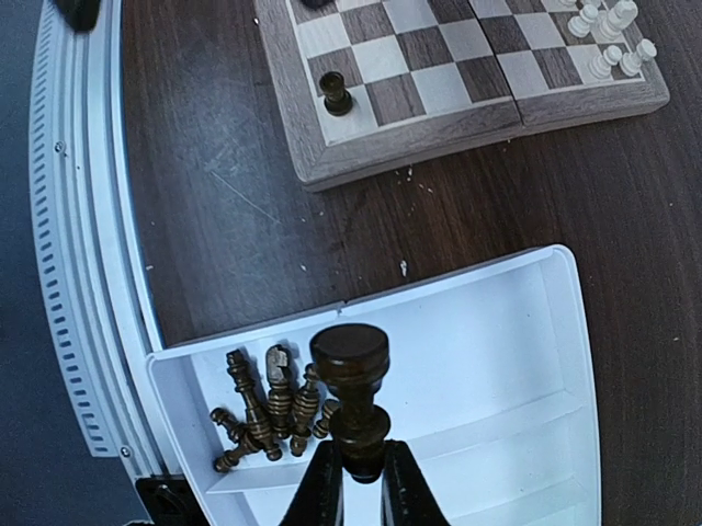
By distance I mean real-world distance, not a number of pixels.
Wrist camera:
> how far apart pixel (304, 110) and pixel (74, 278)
23 cm
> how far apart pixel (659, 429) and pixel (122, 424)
45 cm
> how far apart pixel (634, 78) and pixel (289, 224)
27 cm
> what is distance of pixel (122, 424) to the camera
25 cm
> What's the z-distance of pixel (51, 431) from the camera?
25 cm
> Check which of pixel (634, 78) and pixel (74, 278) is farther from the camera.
pixel (74, 278)
